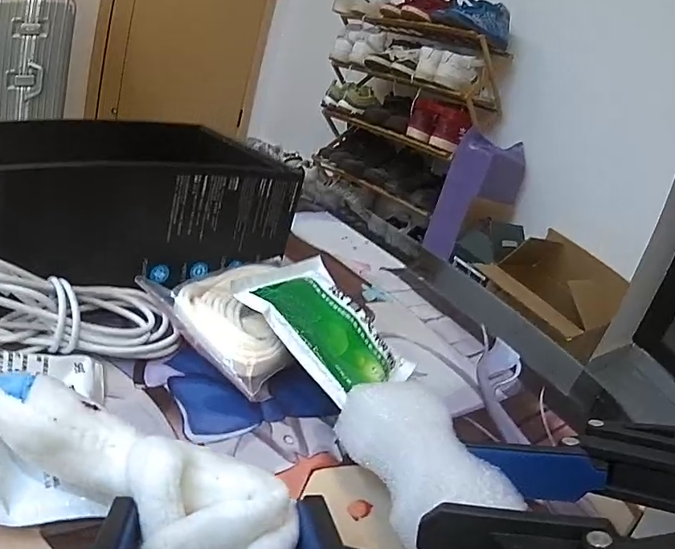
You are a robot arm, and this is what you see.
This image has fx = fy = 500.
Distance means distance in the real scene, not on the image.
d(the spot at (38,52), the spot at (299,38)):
135 cm.
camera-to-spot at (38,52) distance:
147 cm.
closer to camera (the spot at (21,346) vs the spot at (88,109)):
The spot at (21,346).
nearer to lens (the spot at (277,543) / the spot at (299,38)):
The spot at (277,543).
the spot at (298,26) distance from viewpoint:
242 cm.
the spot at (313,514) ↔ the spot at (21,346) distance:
14 cm.
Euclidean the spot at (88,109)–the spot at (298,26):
116 cm.
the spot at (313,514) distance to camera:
10 cm.
